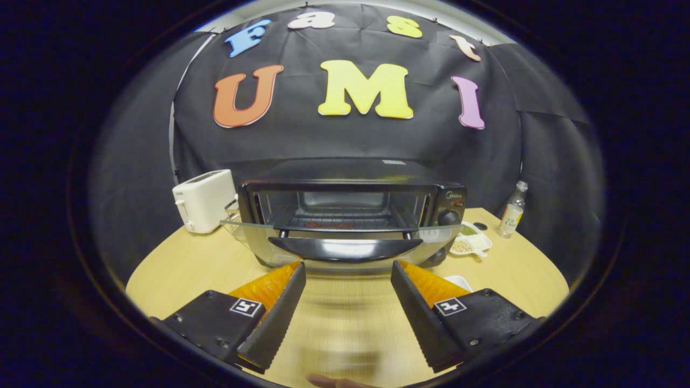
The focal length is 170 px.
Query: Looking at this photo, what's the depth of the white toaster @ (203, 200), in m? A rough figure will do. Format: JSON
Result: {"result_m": 0.33}
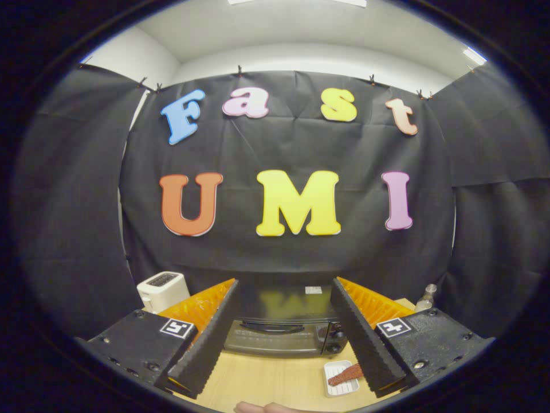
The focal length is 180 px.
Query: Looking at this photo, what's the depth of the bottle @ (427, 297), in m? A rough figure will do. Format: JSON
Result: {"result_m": 0.36}
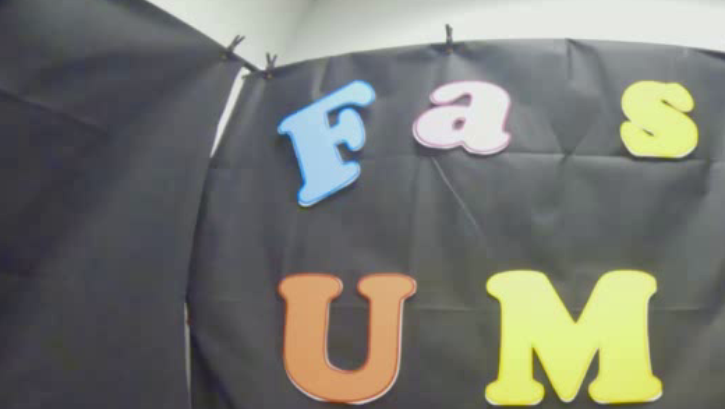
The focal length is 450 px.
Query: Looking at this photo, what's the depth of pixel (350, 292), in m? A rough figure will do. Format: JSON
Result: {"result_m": 0.94}
